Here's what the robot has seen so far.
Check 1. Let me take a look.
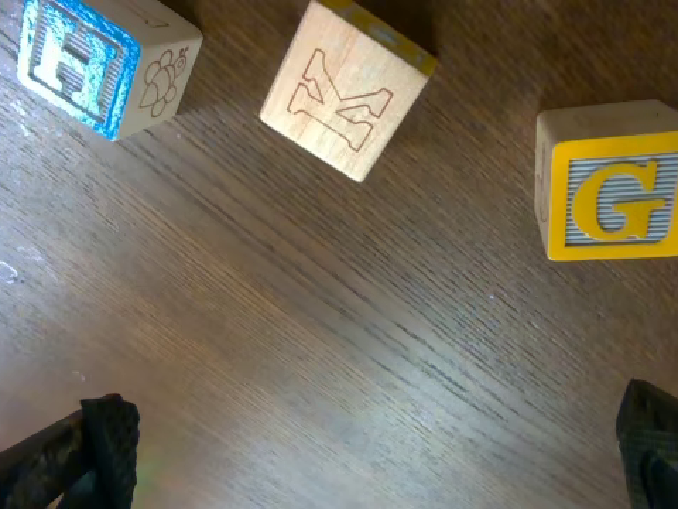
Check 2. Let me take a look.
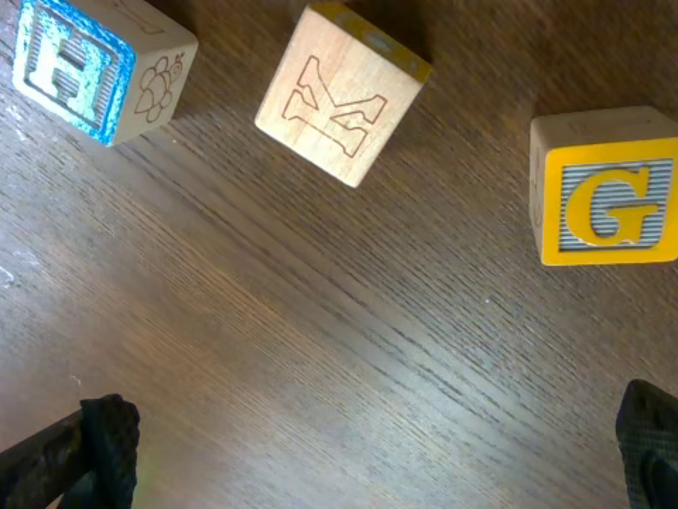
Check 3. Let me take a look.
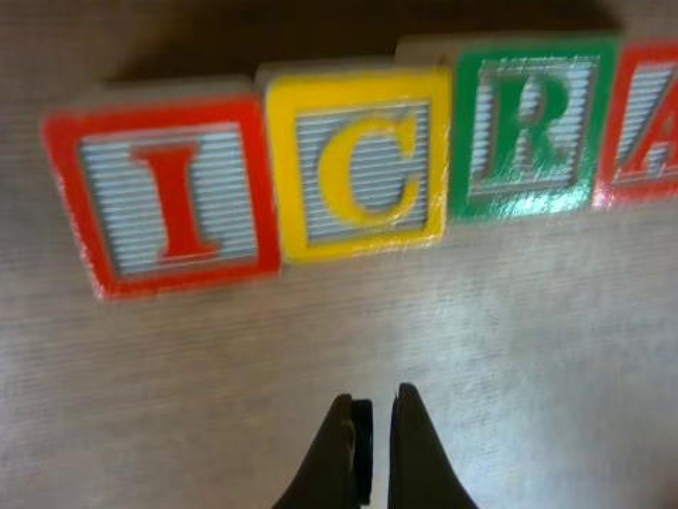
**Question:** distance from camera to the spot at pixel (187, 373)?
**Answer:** 0.122 m

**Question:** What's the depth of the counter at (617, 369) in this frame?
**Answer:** 0.159 m

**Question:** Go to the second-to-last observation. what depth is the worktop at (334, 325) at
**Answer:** 0.177 m

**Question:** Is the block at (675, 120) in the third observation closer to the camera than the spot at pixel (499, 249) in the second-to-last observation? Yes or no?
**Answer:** Yes

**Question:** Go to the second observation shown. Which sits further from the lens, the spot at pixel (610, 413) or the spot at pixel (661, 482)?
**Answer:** The spot at pixel (610, 413)

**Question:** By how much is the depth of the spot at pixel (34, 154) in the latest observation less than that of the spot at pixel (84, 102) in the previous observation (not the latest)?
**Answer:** 0.029 m

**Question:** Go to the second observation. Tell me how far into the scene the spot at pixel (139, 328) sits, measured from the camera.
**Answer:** 0.205 m

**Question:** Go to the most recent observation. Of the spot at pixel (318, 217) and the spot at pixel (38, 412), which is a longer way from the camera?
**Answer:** The spot at pixel (38, 412)

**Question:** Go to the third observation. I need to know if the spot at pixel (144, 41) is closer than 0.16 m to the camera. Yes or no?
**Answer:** Yes

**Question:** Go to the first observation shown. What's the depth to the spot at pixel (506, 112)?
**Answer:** 0.125 m

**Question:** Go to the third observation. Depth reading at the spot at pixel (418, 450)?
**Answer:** 0.071 m

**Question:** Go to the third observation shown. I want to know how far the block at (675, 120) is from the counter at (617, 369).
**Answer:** 0.108 m

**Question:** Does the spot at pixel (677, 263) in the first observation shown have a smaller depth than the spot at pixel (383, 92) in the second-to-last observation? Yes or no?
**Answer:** No

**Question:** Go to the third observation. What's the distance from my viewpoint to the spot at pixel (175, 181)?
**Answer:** 0.072 m

